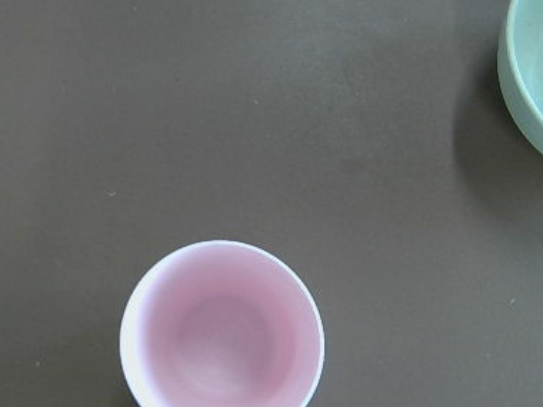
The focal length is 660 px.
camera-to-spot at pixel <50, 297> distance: 33.0 centimeters
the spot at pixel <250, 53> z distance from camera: 36.4 centimeters
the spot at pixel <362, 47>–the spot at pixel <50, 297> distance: 21.4 centimeters
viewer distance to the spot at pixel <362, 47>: 36.8 centimeters
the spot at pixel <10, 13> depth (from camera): 36.2 centimeters
